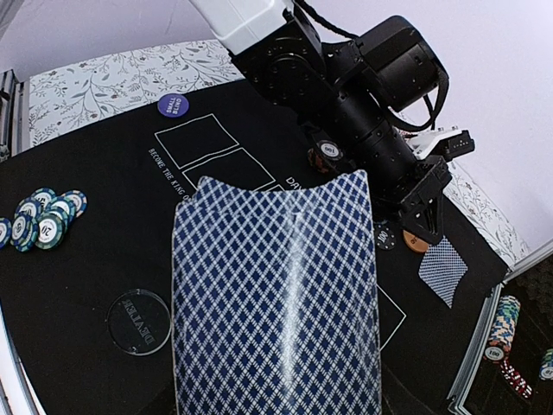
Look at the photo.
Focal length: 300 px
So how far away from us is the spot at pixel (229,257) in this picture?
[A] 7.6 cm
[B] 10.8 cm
[A]
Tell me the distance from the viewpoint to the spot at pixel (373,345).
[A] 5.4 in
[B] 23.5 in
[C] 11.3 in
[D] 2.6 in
[D]
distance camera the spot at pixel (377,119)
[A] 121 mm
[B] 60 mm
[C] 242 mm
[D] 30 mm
[C]
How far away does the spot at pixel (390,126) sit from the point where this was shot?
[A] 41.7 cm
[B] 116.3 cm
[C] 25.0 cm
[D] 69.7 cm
[C]
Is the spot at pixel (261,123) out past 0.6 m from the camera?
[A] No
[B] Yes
[A]
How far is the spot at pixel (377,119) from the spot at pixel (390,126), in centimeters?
1.9 cm
